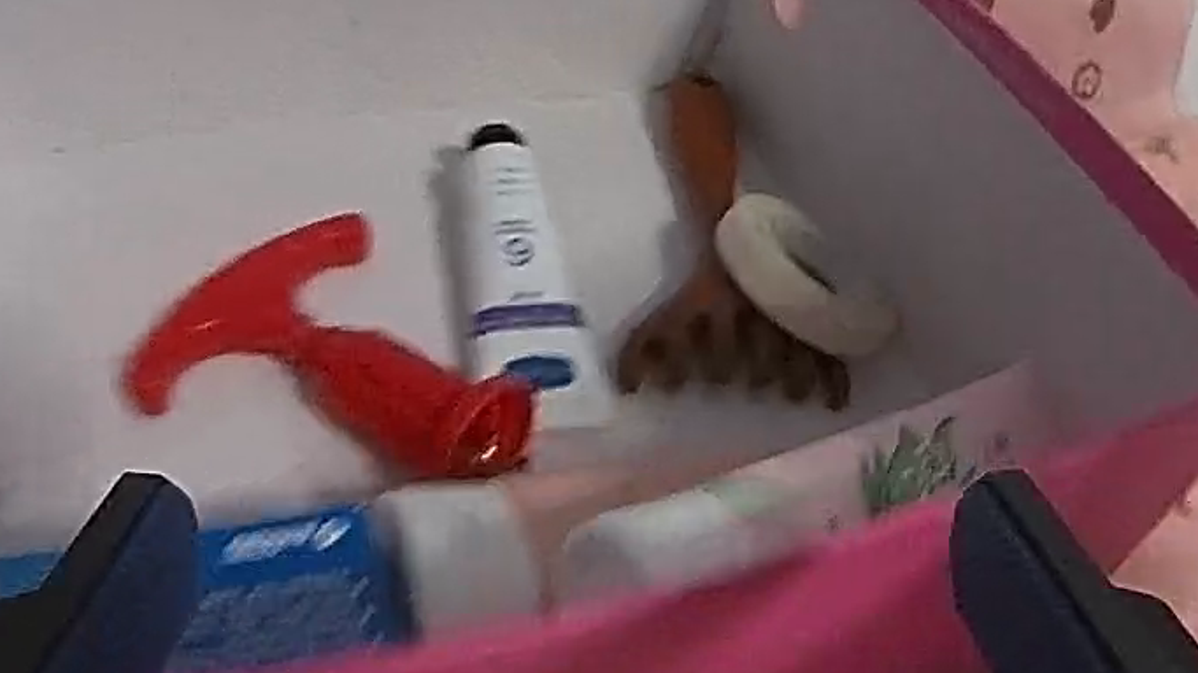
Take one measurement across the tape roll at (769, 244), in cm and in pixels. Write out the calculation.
Physical size ≈ 5.7 cm
Edge pixels: (729, 208), (870, 352)
Apparent size = √((870 − 729)² + (352 − 208)²) = 202 px
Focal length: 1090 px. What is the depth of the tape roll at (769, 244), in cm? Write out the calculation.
Depth = focal length × physical size ÷ apparent size = 1090 × 5.7 ÷ 202 = 30.8 cm
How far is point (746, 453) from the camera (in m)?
0.270
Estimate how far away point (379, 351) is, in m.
0.254
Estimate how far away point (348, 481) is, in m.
0.247
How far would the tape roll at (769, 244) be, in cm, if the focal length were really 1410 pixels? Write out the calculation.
Depth = focal length × physical size ÷ apparent size = 1410 × 5.7 ÷ 202 = 39.8 cm
